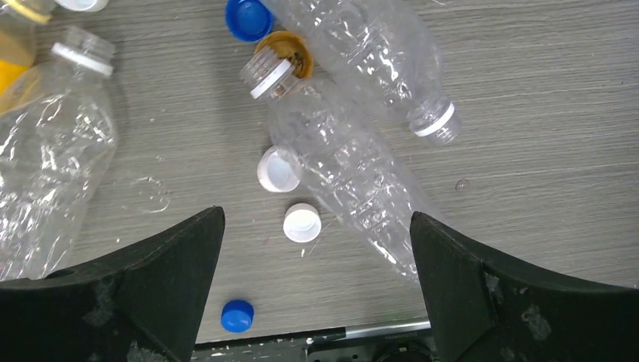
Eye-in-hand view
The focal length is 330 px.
If an outpainting tool extended the scene outward past the blue cap at pixel column 236, row 320, away from the bottle at pixel column 59, row 136, which border would grow, left or right?
=> right
Should a rope on the bottle at pixel column 59, row 136 be pulled leftwards to centre it in the frame?
=> no
If a cord tied at the lens exactly reached the bottle at pixel column 59, row 136, would it be too short for the blue cap at pixel column 236, row 320?
=> yes
If someone wrongly assumed the bottle at pixel column 59, row 136 and the blue cap at pixel column 236, row 320 were equally far from the camera, would they underestimate or overestimate how big the bottle at pixel column 59, row 136 is compared with the blue cap at pixel column 236, row 320?
=> overestimate
